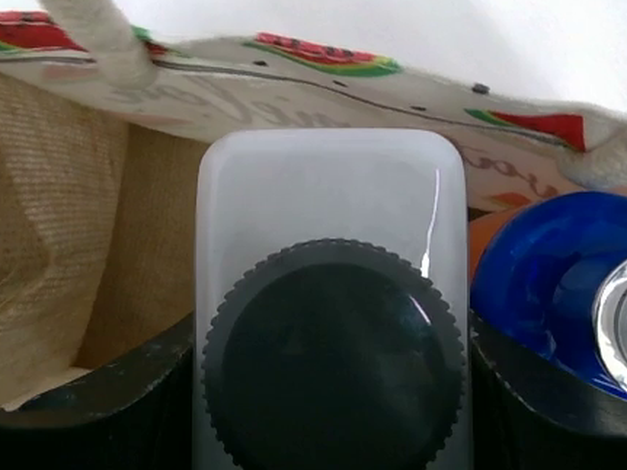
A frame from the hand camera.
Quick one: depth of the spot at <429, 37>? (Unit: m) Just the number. 0.263
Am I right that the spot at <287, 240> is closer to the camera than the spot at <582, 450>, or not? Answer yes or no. no
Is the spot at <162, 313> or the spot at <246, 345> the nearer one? spot at <246, 345>
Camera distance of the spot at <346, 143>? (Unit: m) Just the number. 0.099
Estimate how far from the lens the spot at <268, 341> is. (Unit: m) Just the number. 0.085
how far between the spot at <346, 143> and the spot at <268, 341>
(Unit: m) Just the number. 0.037
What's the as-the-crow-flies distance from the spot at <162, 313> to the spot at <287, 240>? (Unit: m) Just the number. 0.173
